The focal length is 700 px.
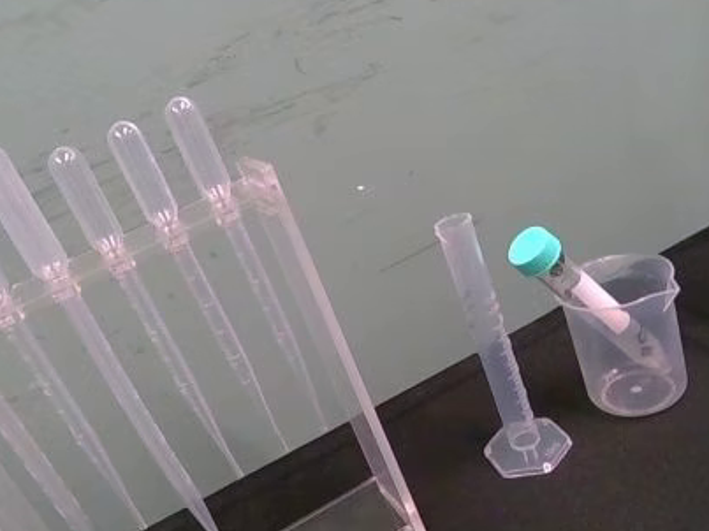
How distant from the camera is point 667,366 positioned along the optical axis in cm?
31.2

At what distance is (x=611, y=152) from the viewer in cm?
70.4

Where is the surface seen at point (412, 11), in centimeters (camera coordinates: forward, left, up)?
(60.3, -4.9, 21.4)

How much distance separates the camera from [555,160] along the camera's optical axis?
68.6 cm

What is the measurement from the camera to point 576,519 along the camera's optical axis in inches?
11.10

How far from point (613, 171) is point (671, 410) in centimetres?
44.2

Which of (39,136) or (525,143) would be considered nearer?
(39,136)

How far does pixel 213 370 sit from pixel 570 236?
1.239 ft

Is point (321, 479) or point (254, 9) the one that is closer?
point (321, 479)

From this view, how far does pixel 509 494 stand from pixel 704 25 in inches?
23.06

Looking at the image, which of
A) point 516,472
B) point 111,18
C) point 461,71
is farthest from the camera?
point 461,71

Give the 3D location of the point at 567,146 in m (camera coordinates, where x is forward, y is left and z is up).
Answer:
(0.686, -0.205, 0.114)

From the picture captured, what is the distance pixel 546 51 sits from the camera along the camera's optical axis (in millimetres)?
653

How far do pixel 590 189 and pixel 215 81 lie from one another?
38.0cm

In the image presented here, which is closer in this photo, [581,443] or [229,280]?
[581,443]

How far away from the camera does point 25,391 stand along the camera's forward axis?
0.569m

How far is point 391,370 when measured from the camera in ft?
2.235

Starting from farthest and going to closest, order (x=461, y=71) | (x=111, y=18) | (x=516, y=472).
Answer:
1. (x=461, y=71)
2. (x=111, y=18)
3. (x=516, y=472)

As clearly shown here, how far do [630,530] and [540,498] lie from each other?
42mm

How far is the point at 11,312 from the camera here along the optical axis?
0.258 m

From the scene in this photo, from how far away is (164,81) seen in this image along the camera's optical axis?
1.824 ft

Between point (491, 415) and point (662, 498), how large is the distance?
10.7 cm

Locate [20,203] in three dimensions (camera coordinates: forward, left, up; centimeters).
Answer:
(24.8, 11.9, 2.2)
